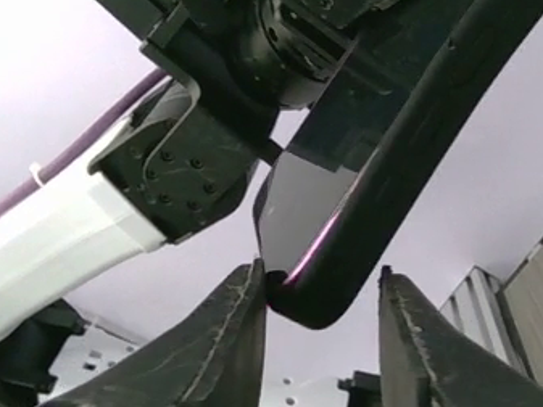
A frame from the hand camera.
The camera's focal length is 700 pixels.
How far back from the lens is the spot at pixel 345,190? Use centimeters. The estimated depth of the spot at pixel 345,190 from the camera is 13.4 centimeters.
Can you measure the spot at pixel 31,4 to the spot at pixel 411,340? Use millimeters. Taking depth into account, the spot at pixel 31,4 and the spot at pixel 411,340 are 680 millimeters apart.
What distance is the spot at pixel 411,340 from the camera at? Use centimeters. Looking through the camera, the spot at pixel 411,340 is about 10.1 centimeters away.
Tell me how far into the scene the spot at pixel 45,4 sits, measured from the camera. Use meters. The z-distance from the camera to the spot at pixel 45,4 is 0.694 meters.
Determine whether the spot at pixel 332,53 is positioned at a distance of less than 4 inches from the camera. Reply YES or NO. NO
